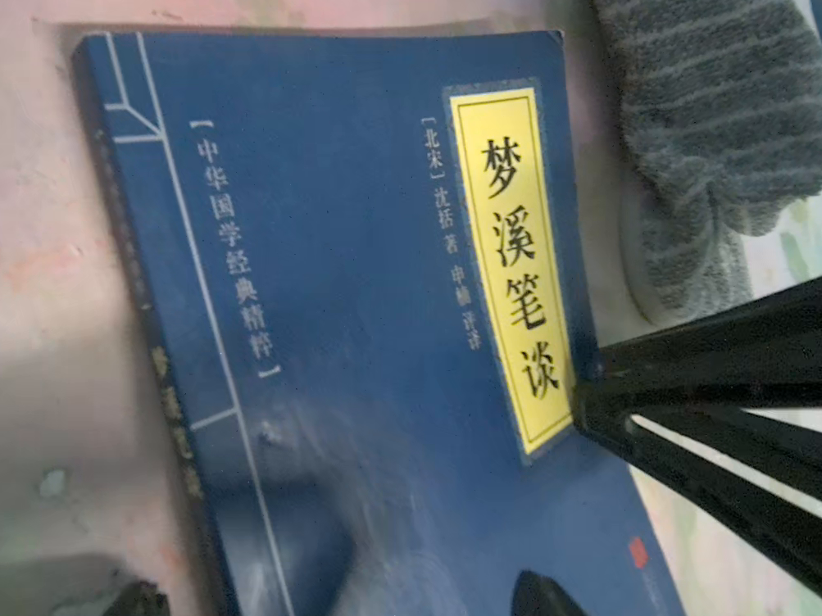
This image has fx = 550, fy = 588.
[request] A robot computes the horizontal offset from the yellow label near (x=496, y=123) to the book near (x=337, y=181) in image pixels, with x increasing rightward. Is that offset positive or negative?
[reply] Negative.
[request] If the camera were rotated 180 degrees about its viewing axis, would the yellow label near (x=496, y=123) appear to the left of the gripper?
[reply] Yes.
